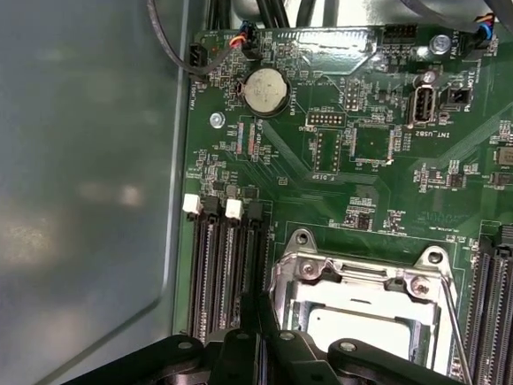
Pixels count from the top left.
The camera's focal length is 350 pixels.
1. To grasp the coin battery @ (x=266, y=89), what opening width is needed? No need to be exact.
2 centimetres
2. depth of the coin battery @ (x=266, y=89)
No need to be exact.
16 centimetres
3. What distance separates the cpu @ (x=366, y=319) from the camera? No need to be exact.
15 centimetres
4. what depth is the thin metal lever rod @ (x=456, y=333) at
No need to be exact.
14 centimetres
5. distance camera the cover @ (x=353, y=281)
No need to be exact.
15 centimetres
